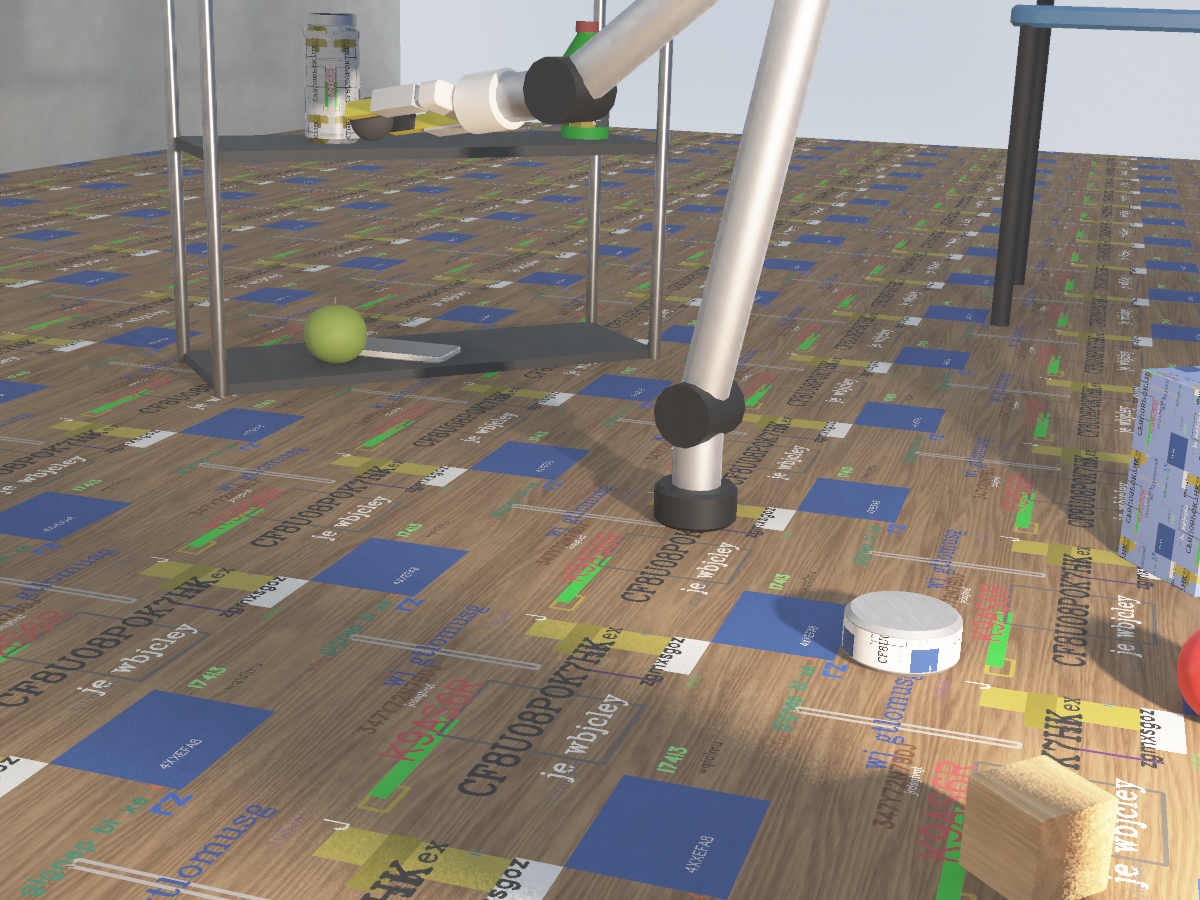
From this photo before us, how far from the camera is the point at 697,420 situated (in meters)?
1.36

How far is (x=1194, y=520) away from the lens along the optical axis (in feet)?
4.16

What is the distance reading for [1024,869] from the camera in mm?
821

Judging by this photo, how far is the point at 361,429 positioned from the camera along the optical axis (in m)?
1.68

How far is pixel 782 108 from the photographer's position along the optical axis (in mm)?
1268

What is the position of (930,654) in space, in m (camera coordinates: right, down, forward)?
(0.233, 0.144, 1.100)

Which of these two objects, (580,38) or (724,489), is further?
(580,38)

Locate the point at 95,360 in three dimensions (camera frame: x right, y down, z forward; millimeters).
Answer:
(-630, -112, 1950)

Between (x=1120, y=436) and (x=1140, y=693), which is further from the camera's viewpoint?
(x=1120, y=436)

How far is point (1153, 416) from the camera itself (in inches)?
51.47

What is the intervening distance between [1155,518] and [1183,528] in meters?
0.04

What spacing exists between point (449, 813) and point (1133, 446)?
72.4cm

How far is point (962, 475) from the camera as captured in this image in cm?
158.4

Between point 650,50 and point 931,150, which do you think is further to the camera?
point 931,150

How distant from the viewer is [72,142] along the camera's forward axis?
13.117 feet

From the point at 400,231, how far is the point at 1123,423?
1.65 m

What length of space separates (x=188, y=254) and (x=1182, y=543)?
191.9 cm
